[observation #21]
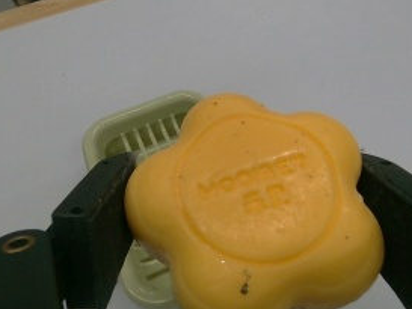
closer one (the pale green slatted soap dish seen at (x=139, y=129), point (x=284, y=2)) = the pale green slatted soap dish seen at (x=139, y=129)
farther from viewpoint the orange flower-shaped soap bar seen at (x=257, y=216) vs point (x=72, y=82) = point (x=72, y=82)
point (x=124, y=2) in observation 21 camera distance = 32.5 centimeters
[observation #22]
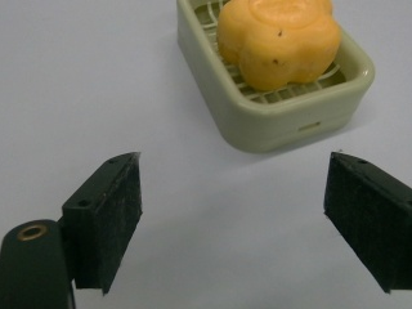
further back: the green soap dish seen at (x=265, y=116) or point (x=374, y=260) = the green soap dish seen at (x=265, y=116)
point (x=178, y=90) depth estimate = 18.3 centimeters
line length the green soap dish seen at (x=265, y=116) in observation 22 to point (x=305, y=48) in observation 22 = 3.9 centimeters
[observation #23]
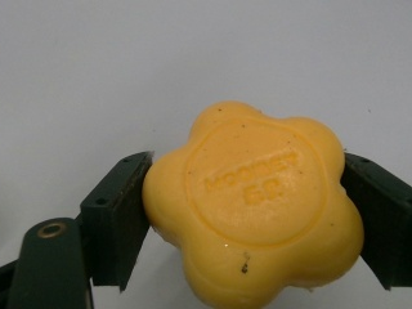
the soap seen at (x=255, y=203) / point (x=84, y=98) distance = 15.6 centimeters
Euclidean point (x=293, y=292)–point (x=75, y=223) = 10.5 centimeters
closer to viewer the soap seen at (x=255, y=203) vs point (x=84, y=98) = the soap seen at (x=255, y=203)
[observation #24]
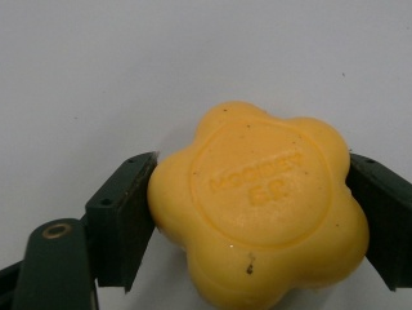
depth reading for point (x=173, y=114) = 13.3 centimeters
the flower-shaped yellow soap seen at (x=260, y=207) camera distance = 6.8 centimeters
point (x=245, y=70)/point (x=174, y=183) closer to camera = point (x=174, y=183)
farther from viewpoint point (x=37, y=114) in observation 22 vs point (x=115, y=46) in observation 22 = point (x=115, y=46) in observation 22
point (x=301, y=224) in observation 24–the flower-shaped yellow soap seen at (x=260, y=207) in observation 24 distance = 1.1 centimeters
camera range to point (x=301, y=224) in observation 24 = 6.7 centimeters
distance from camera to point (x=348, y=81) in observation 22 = 14.4 centimeters
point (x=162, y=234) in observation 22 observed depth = 13.6 centimeters
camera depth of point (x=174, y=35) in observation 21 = 29.5 centimeters
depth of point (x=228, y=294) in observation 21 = 6.3 centimeters
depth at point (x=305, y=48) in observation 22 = 13.7 centimeters
